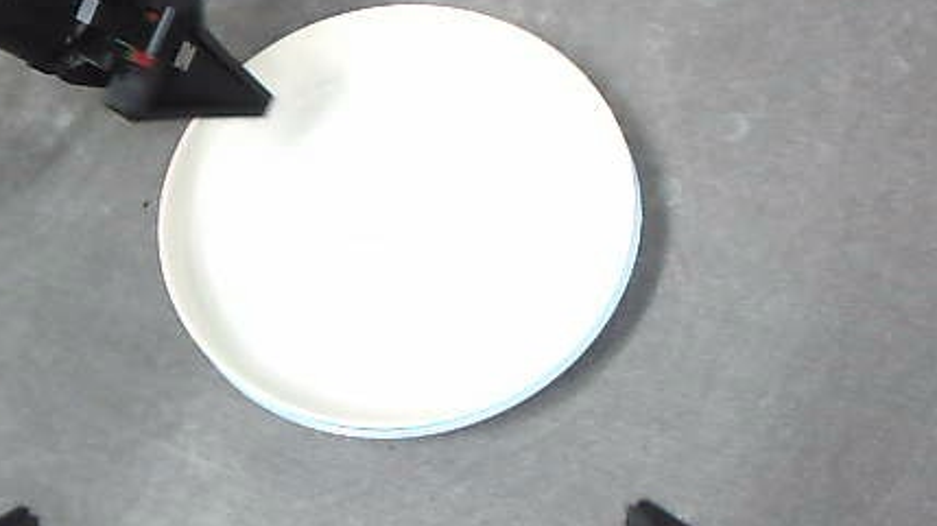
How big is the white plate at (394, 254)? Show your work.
Actual size ≈ 20.6 cm
Edges: (236, 386), (565, 58)
Apparent size = sqrt((565 - 236)^2 + (386 - 58)^2) = 465 px
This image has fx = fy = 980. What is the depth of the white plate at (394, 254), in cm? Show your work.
Distance = focal length * actual size / apparent size = 980 * 20.6 / 465 = 43.4 cm
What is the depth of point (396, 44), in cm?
47.5
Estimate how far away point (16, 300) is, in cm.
47.7
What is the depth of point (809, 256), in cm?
40.0
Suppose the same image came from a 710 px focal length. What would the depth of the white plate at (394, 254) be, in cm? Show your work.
Distance = focal length * actual size / apparent size = 710 * 20.6 / 465 = 31.5 cm
